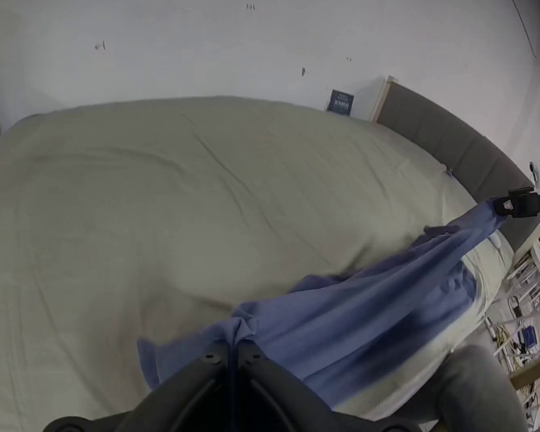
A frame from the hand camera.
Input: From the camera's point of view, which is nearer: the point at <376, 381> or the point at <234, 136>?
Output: the point at <376, 381>
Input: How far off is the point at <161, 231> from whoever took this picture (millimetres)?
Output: 301 mm
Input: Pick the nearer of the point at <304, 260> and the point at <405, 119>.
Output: the point at <304, 260>
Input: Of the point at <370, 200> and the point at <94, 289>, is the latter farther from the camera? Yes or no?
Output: no
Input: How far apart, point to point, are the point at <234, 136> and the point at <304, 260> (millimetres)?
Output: 411 mm
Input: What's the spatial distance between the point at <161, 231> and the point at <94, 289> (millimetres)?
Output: 125 mm
